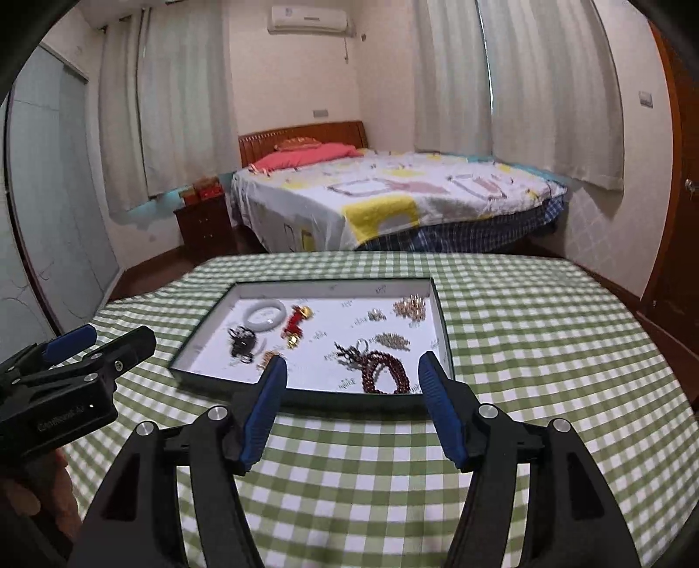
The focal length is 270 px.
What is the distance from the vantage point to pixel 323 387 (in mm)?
275

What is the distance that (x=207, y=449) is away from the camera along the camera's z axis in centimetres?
5.7

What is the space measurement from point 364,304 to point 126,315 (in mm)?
511

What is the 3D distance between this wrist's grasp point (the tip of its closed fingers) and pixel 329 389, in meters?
0.160

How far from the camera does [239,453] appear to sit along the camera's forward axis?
61 millimetres

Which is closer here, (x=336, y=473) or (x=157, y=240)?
(x=336, y=473)

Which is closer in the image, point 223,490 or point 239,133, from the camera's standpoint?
point 223,490

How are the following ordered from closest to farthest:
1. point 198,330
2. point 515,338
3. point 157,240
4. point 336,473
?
point 336,473, point 515,338, point 198,330, point 157,240

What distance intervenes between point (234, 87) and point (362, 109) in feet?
4.602

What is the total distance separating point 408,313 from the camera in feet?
1.198

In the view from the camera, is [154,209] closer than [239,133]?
Yes

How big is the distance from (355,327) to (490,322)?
0.187m

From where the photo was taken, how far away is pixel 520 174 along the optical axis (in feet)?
3.859

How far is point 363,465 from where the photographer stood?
0.196m

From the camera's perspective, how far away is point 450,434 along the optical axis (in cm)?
7.3

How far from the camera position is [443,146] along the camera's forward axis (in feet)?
5.684

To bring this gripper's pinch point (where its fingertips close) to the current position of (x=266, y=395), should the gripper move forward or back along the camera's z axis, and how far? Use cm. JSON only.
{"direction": "back", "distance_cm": 4.0}

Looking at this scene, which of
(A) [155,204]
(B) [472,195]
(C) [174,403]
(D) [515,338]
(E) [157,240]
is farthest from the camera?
(E) [157,240]

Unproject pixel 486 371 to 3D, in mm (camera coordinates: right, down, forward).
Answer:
(150, 88, 267)

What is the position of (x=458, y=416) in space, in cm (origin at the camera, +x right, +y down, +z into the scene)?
(3.4, 3.9, 7.5)

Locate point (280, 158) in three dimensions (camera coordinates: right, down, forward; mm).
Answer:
(-590, -1095, 1939)

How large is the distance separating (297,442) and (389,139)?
2723 mm

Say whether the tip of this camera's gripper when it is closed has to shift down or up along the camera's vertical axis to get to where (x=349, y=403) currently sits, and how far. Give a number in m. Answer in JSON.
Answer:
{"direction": "down", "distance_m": 0.066}

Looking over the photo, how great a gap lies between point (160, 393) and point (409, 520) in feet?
1.058

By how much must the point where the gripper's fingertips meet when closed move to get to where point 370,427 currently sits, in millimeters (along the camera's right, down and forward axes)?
(15, 90, 100)

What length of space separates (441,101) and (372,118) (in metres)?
1.084

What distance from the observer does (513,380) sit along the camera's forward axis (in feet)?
0.803
